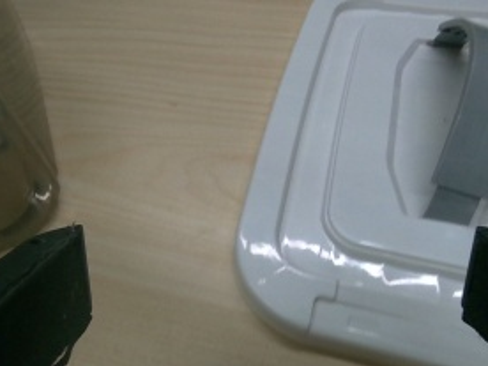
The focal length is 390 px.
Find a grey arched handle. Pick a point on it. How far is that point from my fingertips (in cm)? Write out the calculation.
Where the fingertips would meet: at (270, 234), depth ≈ 11.2 cm
Grey arched handle: at (467, 172), depth ≈ 15.4 cm
Forward = object depth - fingertip depth = 15.4 - 11.2 = 4.2 cm
Right of the fingertips ≈ 8.3 cm
Down from the fingertips ≈ -2.2 cm
Distance = √(forward² + right² + down²) = √(4.2² + 8.3² + (-2.2)²) = 9.6 cm
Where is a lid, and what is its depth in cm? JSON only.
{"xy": [354, 264], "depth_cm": 15.8}
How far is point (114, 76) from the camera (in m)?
0.245
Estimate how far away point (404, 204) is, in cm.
16.9
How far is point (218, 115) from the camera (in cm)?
21.9
